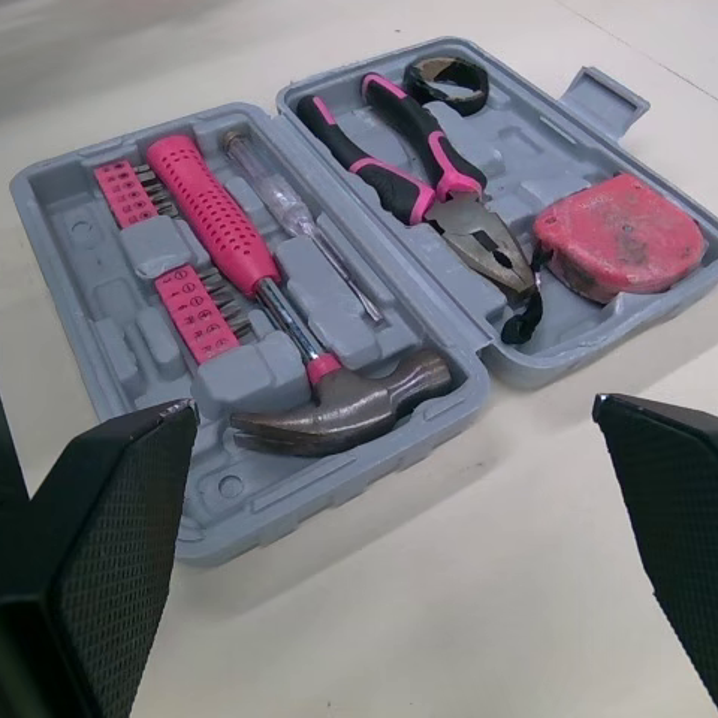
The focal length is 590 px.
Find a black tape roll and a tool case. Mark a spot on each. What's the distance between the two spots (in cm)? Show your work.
Black tape roll: at (446, 71), depth: about 32.5 cm
Tool case: at (542, 148), depth: about 28.5 cm
Gap across the image: about 6.9 cm
Depth gap = 32.5 - 28.5 = 4.0 cm
Straight-line distance = sqrt(gap across the image^2 + depth gap^2) = sqrt(6.9^2 + 4.0^2) = 8.0 cm
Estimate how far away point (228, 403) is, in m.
0.199
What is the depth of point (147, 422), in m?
0.084
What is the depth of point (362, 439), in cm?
19.3
